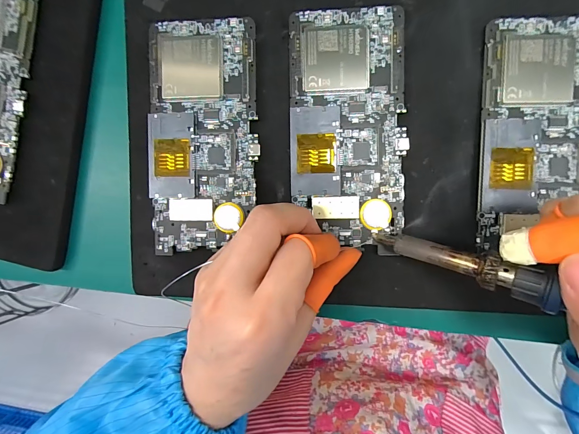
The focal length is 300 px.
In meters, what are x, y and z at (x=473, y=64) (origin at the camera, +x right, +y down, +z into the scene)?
(0.116, -0.096, 0.191)

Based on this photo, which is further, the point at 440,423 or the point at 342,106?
the point at 440,423

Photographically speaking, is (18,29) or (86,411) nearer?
(86,411)

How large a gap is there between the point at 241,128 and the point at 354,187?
0.09m

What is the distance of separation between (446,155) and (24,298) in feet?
4.15

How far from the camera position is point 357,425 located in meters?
0.26

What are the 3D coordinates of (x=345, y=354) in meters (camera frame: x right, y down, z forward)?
(0.064, 0.157, 0.346)

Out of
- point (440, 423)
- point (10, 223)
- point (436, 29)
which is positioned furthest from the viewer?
point (440, 423)

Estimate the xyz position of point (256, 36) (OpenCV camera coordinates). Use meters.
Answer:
(-0.022, -0.119, 0.200)

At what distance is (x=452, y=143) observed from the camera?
0.20 meters

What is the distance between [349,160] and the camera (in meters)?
0.20

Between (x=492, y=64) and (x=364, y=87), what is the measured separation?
0.08 metres

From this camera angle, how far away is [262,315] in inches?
5.16

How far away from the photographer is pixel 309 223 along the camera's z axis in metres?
0.17

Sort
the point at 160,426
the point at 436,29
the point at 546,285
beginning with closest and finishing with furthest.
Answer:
the point at 546,285
the point at 160,426
the point at 436,29

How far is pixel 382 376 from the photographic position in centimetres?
32.0

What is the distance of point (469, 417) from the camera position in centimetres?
30.1

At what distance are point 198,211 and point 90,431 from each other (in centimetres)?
13.6

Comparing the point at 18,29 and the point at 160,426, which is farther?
the point at 18,29

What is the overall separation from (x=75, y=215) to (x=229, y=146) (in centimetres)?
13.5

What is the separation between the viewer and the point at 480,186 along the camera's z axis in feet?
0.63

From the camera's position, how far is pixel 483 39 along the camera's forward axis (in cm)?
19.0

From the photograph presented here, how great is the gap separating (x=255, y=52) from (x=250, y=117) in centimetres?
4.3
